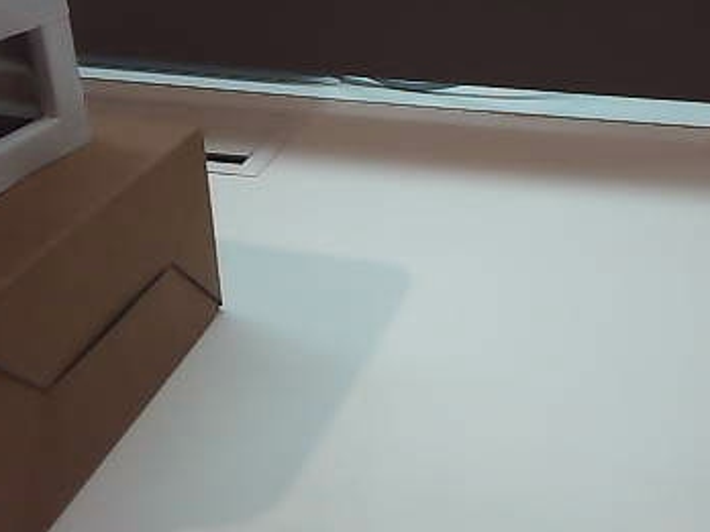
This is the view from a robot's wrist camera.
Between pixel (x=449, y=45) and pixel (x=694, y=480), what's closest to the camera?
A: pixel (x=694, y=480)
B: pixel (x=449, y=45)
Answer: A
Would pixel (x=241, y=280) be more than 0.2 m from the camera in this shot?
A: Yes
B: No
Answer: A
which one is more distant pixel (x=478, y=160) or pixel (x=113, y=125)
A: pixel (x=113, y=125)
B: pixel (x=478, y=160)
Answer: B
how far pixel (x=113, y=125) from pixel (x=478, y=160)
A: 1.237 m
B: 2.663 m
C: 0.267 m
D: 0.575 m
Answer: C
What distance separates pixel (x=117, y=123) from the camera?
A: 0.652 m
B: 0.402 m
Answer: B
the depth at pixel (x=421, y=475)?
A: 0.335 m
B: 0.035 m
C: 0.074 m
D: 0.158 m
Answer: A
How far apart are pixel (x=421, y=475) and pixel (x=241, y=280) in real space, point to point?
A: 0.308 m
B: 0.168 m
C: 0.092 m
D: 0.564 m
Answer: B
